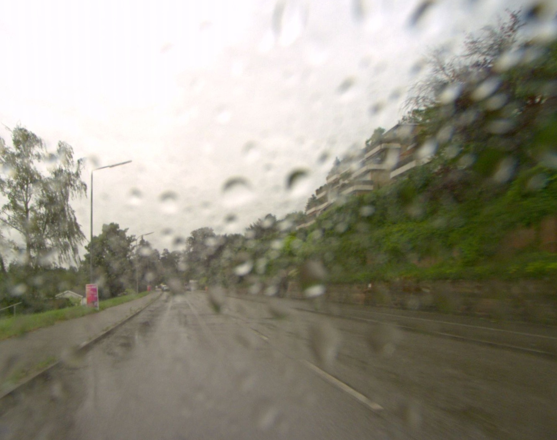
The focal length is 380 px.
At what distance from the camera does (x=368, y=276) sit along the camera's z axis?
2148 centimetres

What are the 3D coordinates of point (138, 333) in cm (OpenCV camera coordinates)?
(-489, 392, 1229)

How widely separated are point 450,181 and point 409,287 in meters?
4.52

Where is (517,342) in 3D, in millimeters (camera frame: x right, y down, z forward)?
(5323, 2926, 10081)

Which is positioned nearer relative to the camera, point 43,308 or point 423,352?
point 423,352

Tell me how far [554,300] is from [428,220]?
8347 millimetres

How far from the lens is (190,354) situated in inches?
338

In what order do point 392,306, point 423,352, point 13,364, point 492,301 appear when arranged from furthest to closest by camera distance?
1. point 392,306
2. point 492,301
3. point 423,352
4. point 13,364

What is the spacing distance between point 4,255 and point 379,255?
25686mm

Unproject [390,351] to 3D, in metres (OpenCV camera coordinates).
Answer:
(2.51, 3.10, 9.42)

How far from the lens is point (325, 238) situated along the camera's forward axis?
3015 cm

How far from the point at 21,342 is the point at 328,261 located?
22434mm

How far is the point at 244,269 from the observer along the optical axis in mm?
52224

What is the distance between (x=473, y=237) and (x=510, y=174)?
265 centimetres

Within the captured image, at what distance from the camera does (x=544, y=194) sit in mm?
13926

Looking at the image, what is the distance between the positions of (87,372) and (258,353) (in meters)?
3.96

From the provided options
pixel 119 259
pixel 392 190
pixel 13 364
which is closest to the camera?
pixel 13 364

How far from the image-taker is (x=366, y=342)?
10.8 meters

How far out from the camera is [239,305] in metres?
27.5

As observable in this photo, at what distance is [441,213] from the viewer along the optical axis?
19149 millimetres

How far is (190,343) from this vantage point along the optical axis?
1007cm

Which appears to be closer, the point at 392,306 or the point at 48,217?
the point at 392,306

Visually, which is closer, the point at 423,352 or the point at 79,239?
the point at 423,352
